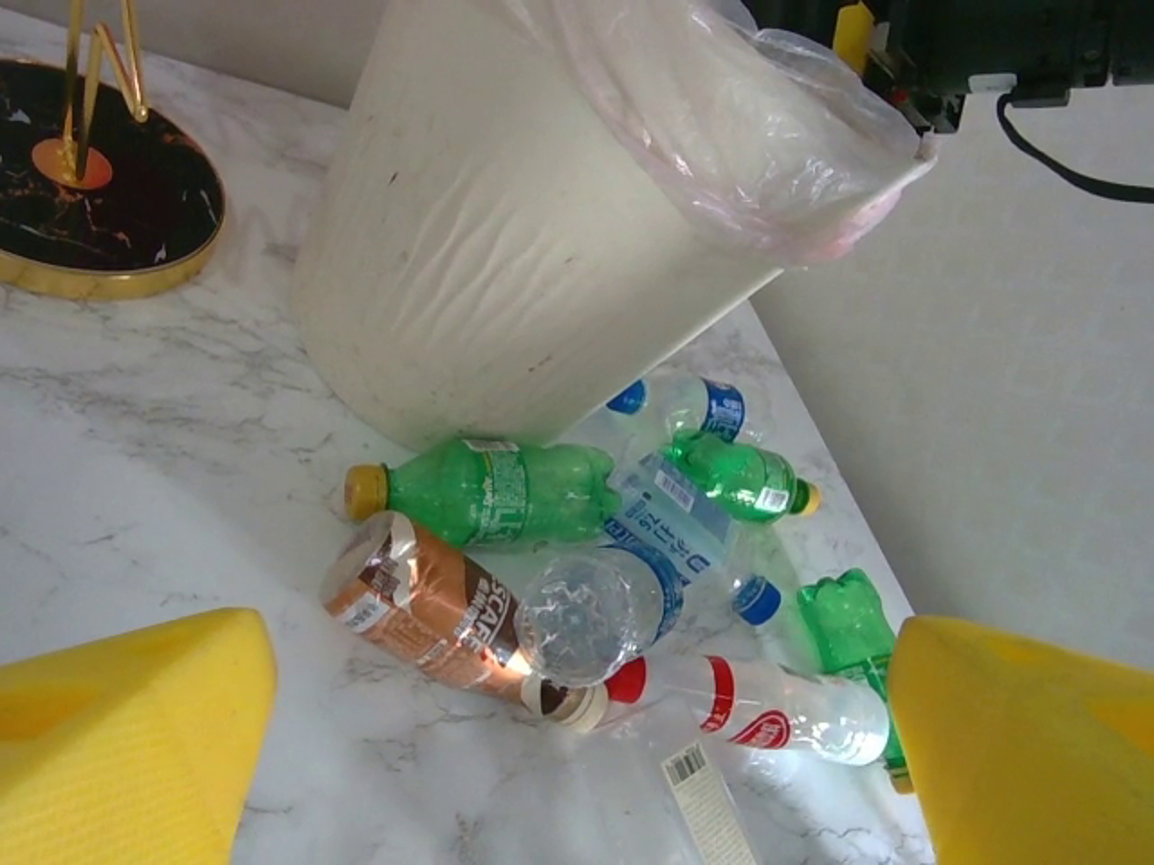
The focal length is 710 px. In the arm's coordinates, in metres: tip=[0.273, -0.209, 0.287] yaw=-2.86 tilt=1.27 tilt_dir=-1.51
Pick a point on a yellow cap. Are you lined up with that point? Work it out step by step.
Yellow cap: at (366, 482)
Going straight down, the gripper lands: below the image
Error right in the image ≈ 0.028 m
Error up in the image ≈ 0.176 m
Image right, in the arm's axes = (cos(yaw), sin(yaw)) = (cos(-2.86), sin(-2.86)) = (-0.961, -0.278)
Image up, in the arm's axes = (-sin(yaw), cos(yaw)) = (0.278, -0.961)
Move = error right · image right + error up · image up = 0.028 · (-0.961, -0.278) + 0.176 · (0.278, -0.961) = (0.022, -0.177) m
Target = tip + move = (0.273, -0.209) + (0.022, -0.177) = (0.295, -0.386) m
Distance to move = √(0.022² + (-0.177)²) = 0.178 m
Lined up (within 0.02 m)? 0.178 ≥ 0.02, so no
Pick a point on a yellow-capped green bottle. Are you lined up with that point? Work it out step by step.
Yellow-capped green bottle: at (475, 491)
Going straight down, the gripper lands: below the image
Error right in the image ≈ 0.081 m
Error up in the image ≈ 0.180 m
Image right, in the arm's axes = (cos(yaw), sin(yaw)) = (cos(-2.86), sin(-2.86)) = (-0.961, -0.278)
Image up, in the arm's axes = (-sin(yaw), cos(yaw)) = (0.278, -0.961)
Move = error right · image right + error up · image up = 0.081 · (-0.961, -0.278) + 0.180 · (0.278, -0.961) = (-0.028, -0.195) m
Target = tip + move = (0.273, -0.209) + (-0.028, -0.195) = (0.245, -0.404) m
Distance to move = √((-0.028)² + (-0.195)²) = 0.197 m
Lined up (within 0.02 m)? 0.197 ≥ 0.02, so no
